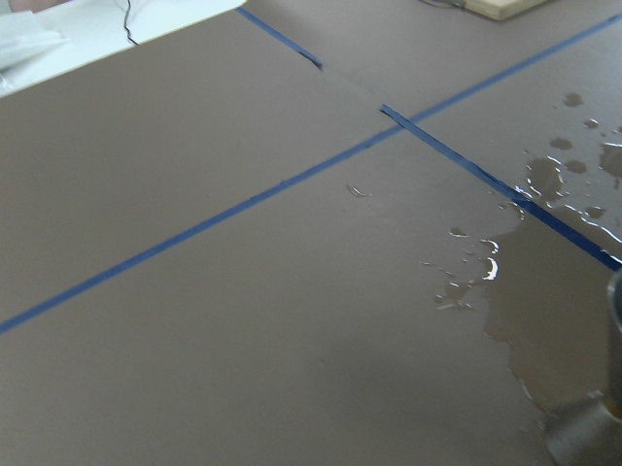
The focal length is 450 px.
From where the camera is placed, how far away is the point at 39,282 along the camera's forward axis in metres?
0.366

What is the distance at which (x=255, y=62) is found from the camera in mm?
560

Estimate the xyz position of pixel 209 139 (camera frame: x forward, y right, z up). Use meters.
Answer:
(0.464, -0.105, 0.099)

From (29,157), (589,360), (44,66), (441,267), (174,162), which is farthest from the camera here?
(44,66)

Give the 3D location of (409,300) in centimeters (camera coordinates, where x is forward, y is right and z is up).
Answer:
(30.4, 6.6, -4.4)

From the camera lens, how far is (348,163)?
40.7cm

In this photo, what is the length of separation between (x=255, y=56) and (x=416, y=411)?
0.470 meters

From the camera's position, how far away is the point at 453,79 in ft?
1.552

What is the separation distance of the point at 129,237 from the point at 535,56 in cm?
44.8

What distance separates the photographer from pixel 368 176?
39.2cm

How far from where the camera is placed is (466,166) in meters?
0.383

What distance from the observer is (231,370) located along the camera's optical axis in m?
0.290

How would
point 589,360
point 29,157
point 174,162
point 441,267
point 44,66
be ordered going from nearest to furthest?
point 589,360 < point 441,267 < point 174,162 < point 29,157 < point 44,66

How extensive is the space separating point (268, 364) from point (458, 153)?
0.243 meters

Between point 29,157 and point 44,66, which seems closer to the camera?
point 29,157

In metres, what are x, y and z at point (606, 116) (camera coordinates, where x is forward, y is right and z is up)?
(0.399, 0.262, 0.106)

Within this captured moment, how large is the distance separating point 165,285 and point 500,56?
1.369 ft

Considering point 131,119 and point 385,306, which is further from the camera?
point 131,119

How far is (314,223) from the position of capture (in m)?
0.364

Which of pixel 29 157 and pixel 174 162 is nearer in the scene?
pixel 174 162

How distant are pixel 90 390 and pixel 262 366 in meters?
0.115

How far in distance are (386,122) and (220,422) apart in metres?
0.307

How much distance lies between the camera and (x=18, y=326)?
338 millimetres
